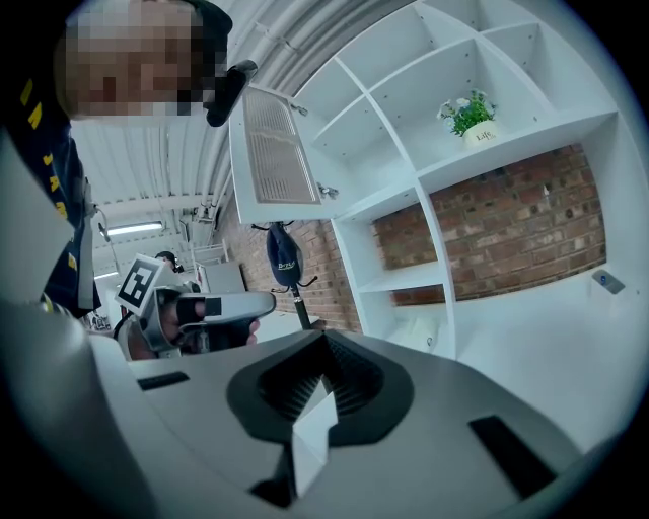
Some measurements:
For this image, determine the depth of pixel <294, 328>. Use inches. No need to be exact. roughly 39 inches
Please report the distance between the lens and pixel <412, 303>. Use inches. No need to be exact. roughly 26 inches
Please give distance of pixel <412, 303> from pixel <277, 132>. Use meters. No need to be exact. roughly 0.91 meters
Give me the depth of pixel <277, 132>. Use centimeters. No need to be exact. roughly 43 centimeters
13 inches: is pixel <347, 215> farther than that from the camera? yes
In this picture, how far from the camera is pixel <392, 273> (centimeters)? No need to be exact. roughly 57 centimeters
